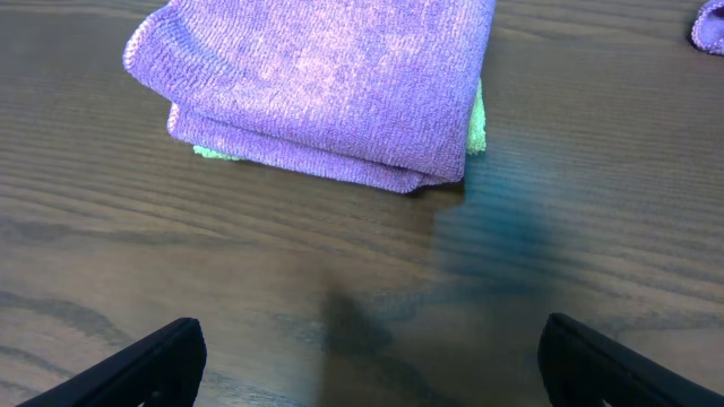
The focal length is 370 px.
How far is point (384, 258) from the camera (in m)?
0.189
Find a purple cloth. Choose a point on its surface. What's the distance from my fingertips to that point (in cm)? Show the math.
Where the fingertips would meet: at (359, 334), depth ≈ 9.5 cm
Purple cloth: at (320, 88), depth ≈ 15.0 cm
Forward = object depth − fingertip depth = 15.0 − 9.5 = 5.5 cm
Right of the fingertips ≈ -1.7 cm
Down from the fingertips ≈ -8.1 cm
Total distance = √(forward² + right² + down²) = √(5.5² + (-1.7)² + (-8.1)²) = 9.9 cm
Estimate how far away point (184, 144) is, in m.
0.239
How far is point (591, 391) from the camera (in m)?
0.070
